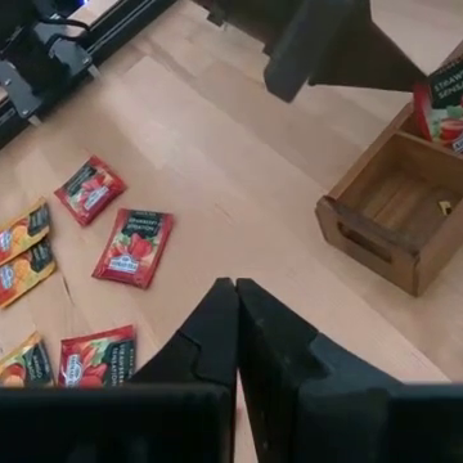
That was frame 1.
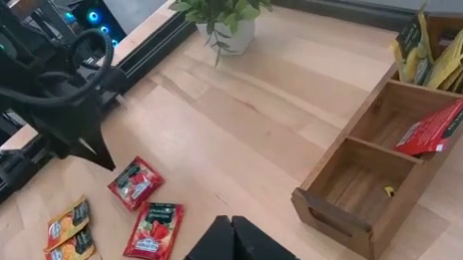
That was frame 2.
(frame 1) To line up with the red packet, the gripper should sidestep left.
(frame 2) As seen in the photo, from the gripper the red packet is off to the left.
